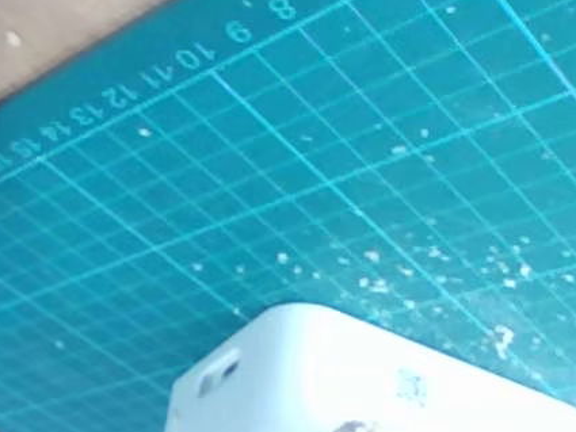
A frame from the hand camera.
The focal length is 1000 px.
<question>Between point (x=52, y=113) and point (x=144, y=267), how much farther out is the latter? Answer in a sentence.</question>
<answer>Behind point (x=52, y=113), at a greater camera distance, sits point (x=144, y=267), by 6.2 cm.</answer>
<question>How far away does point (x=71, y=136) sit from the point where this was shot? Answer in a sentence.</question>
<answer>Looking through the camera, point (x=71, y=136) is about 32.4 cm away.</answer>
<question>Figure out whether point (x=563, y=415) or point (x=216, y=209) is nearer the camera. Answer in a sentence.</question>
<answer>Between point (x=216, y=209) and point (x=563, y=415), the one closer to the camera is point (x=216, y=209).</answer>
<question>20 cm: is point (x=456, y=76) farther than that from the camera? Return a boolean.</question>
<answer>true</answer>
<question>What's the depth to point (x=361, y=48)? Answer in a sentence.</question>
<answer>In camera coordinates, point (x=361, y=48) has a depth of 28.7 cm.</answer>
